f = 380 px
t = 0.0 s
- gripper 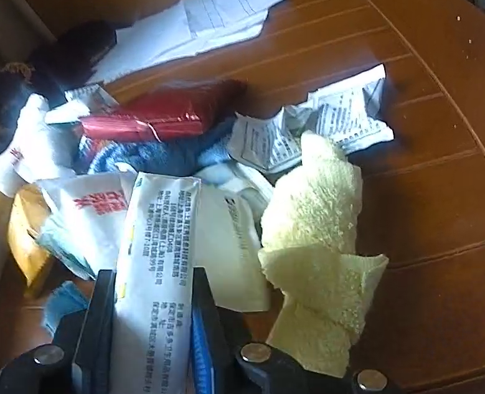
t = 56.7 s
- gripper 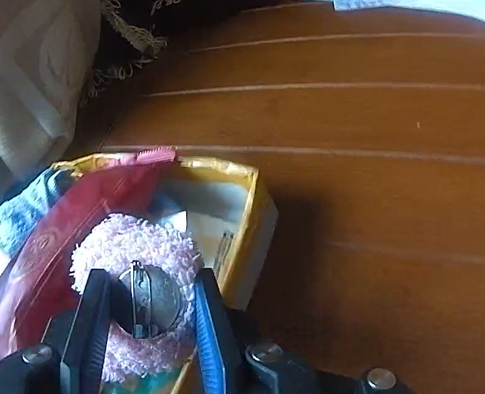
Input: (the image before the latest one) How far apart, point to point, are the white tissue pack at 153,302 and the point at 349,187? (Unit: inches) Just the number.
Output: 4.7
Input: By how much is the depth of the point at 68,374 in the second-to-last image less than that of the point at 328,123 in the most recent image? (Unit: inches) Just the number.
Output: 7.5
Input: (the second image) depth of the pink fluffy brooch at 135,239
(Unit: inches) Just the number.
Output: 4.8
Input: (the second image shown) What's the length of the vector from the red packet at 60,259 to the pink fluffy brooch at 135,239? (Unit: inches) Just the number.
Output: 2.8
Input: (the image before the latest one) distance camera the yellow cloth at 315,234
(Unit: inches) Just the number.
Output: 6.5
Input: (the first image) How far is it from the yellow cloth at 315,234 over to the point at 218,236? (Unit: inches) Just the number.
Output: 2.0
